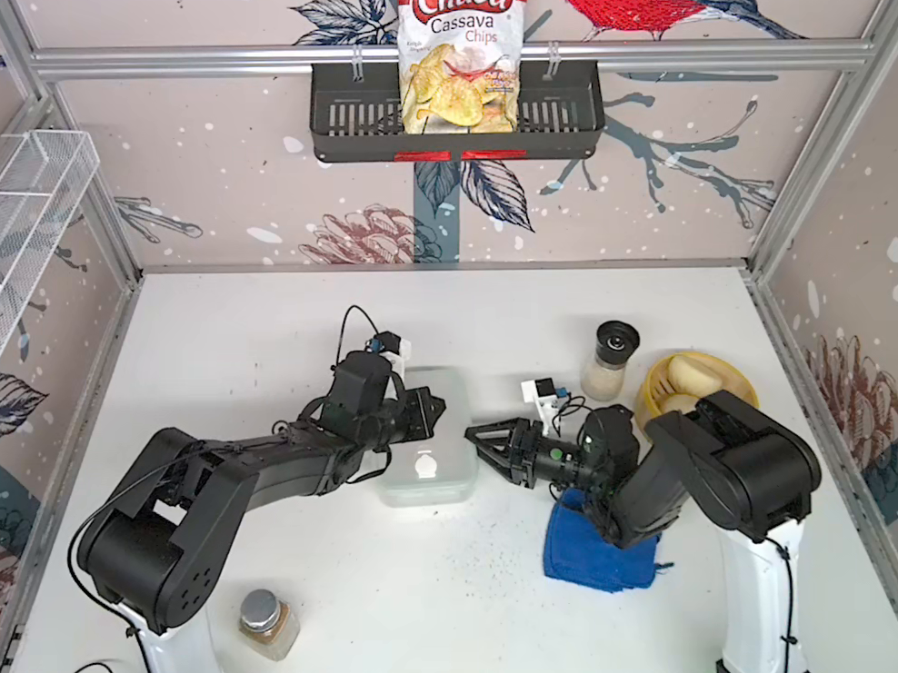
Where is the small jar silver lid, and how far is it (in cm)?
(261, 610), 74.0 cm
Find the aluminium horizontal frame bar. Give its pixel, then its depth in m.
(46, 60), 0.942 m
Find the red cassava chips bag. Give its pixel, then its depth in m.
(460, 4), 0.865 m
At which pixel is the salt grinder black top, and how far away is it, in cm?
(617, 341), 97.7 cm
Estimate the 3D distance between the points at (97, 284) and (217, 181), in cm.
29.1
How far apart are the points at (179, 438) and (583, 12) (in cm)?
80.2
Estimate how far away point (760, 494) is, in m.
0.562
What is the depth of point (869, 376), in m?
0.993
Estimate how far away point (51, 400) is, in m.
1.030
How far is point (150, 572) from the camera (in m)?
0.481
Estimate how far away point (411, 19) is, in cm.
87.2
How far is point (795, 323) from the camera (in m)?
1.181
